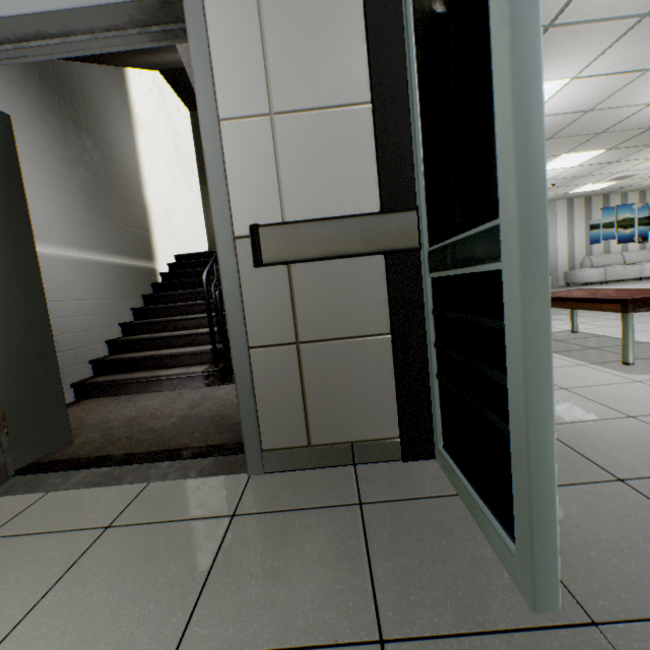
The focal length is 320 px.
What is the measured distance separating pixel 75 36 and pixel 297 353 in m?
1.76

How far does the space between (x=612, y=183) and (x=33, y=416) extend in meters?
14.8

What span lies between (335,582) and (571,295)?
3524 mm

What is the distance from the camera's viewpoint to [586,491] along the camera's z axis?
3.95 feet

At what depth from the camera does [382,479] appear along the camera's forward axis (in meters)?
1.41

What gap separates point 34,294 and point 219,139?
5.28 ft

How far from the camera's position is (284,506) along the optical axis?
130 cm

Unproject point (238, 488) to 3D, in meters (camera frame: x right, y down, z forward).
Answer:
(-0.39, 0.73, 1.46)

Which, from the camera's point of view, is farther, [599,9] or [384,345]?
[599,9]

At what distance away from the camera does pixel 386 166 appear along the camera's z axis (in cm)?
139

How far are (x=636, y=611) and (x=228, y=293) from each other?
1.59m

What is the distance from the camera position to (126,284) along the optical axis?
4.34 meters

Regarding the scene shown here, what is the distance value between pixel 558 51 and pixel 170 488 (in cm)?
566

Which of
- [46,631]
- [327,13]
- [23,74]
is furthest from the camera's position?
[23,74]

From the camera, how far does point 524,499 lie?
2.57 feet

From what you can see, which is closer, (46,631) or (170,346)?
(46,631)

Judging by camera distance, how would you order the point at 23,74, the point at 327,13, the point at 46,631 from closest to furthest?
the point at 46,631, the point at 327,13, the point at 23,74

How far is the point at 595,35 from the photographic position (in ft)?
11.6

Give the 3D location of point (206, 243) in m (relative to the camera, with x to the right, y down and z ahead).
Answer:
(-2.73, -1.88, 7.49)

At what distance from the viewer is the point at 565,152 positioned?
7.16 metres

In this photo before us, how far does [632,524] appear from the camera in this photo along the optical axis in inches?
40.6

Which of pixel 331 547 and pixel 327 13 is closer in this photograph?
pixel 331 547

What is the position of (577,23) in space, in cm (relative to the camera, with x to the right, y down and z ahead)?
(262, -313, 338)
